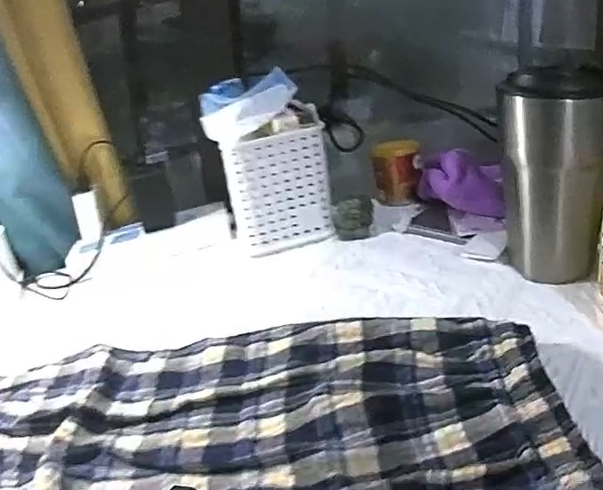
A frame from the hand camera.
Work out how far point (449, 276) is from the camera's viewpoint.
Roughly 0.447 m.

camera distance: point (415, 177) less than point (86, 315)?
No.

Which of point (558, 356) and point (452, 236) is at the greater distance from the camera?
Point (452, 236).

